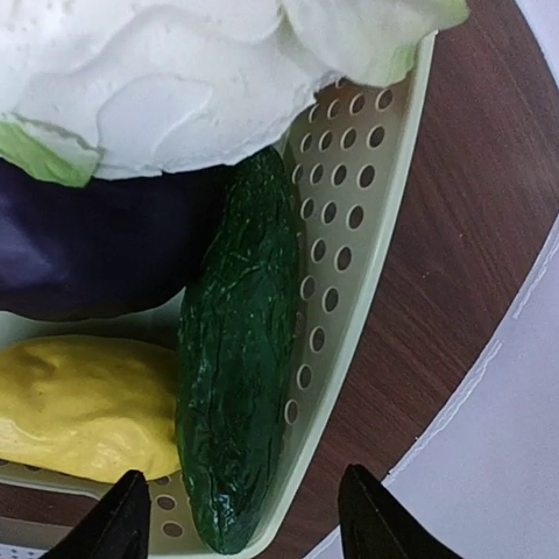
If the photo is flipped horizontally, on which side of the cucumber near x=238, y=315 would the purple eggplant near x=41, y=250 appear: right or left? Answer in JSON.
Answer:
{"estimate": "right"}
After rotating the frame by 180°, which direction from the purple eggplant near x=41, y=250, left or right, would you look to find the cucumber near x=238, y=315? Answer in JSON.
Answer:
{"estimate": "left"}
